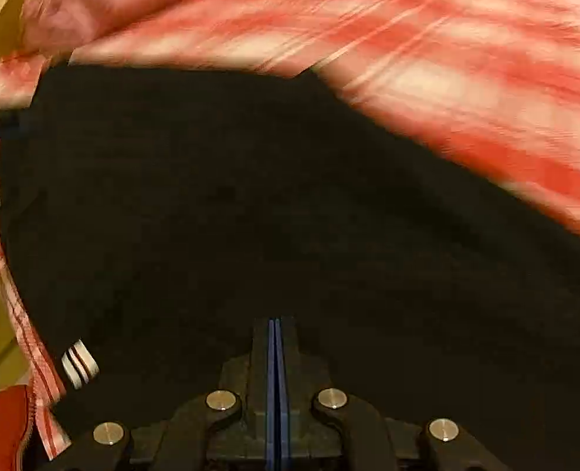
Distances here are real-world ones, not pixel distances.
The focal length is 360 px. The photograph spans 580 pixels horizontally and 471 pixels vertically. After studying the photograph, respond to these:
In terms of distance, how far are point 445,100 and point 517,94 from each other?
0.061 m

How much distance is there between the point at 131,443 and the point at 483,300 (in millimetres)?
133

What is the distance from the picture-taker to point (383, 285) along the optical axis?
0.485ft

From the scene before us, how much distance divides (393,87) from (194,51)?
0.225 metres

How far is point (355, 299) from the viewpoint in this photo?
0.147m

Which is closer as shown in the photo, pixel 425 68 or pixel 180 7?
pixel 425 68

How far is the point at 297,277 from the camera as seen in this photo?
0.160 m

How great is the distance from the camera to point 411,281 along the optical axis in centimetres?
14.5

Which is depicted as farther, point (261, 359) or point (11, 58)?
point (11, 58)

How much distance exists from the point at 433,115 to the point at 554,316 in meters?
0.135

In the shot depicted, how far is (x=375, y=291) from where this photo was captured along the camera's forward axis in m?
0.147

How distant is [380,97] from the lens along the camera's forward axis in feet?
0.709

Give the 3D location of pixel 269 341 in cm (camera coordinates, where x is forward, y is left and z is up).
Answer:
(11.9, 0.7, -3.6)

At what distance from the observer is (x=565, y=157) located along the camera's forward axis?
157 millimetres

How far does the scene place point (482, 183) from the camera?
0.521ft

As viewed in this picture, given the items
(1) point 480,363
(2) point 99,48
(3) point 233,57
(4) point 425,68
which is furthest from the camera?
(2) point 99,48

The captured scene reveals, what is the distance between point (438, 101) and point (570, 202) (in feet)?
0.350

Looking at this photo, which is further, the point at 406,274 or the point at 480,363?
the point at 406,274

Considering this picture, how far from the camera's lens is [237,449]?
7.3cm

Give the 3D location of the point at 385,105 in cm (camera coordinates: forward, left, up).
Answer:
(20.9, -6.0, 8.0)

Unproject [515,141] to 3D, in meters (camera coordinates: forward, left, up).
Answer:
(0.172, -0.130, 0.053)

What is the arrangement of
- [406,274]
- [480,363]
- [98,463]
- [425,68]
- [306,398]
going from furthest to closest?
1. [425,68]
2. [406,274]
3. [480,363]
4. [306,398]
5. [98,463]

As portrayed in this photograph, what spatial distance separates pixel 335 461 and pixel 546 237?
128 mm
